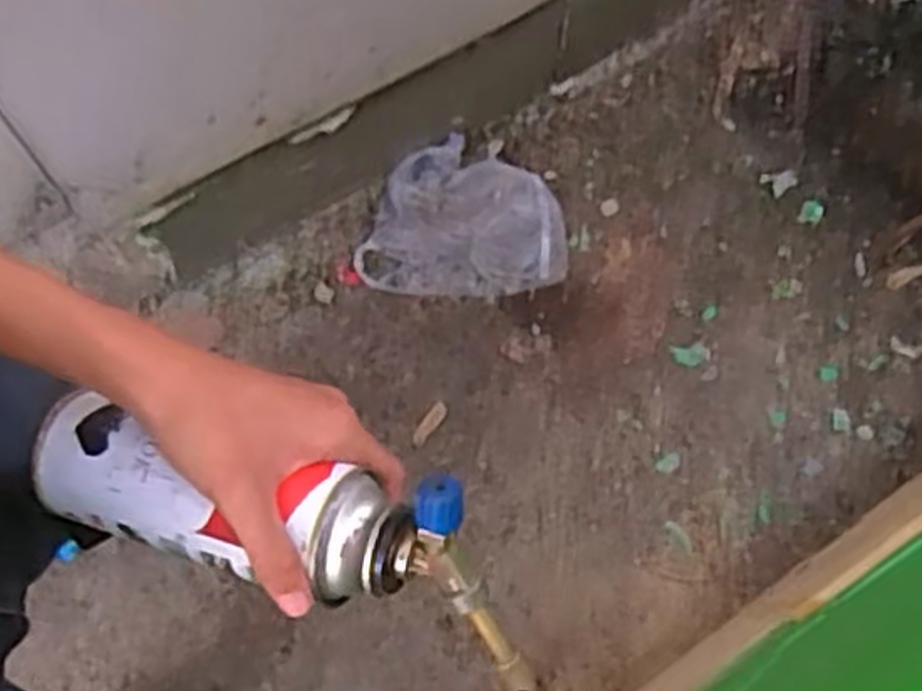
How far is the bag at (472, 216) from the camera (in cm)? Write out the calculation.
Endpoints: (352, 255), (568, 255)
Real size ≈ 28.6 cm
Apparent size = 568 − 352 = 216 px
Focal length ≈ 1040 px
Depth = focal length × real size ÷ apparent size = 1040 × 28.6 ÷ 216 = 137.7 cm
